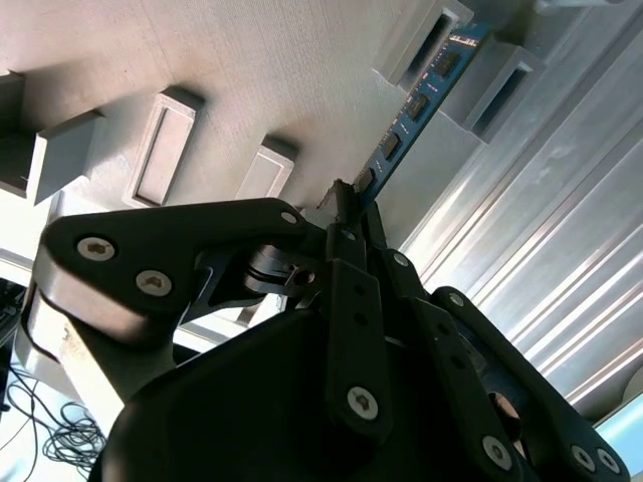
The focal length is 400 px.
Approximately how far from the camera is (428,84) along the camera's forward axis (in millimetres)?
138

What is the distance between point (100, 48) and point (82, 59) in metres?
0.010

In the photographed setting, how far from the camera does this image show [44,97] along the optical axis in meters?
0.179

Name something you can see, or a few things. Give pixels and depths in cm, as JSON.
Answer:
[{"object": "grey fixture plate", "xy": [252, 70], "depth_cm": 17.1}, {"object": "ribbed aluminium tabletop", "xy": [563, 231], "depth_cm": 21.8}, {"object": "slotted holder blocks", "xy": [502, 84], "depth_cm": 15.1}]

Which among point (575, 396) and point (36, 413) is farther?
point (36, 413)

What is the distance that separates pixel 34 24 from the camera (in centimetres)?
16.3

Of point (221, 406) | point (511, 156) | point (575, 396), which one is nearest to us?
point (221, 406)

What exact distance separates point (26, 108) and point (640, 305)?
0.355 m

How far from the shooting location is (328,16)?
6.32 inches

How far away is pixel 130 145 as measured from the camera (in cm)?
18.9

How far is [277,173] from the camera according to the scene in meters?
0.184

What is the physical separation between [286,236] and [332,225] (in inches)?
0.87

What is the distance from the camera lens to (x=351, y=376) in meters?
0.071

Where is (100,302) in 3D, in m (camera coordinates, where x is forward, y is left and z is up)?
(0.071, 0.040, -0.012)

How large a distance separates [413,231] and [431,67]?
9.7cm

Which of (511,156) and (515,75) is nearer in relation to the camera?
(515,75)

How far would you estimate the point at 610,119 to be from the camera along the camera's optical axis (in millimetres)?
187

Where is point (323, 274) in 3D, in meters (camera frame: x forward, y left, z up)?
(0.102, -0.001, -0.009)
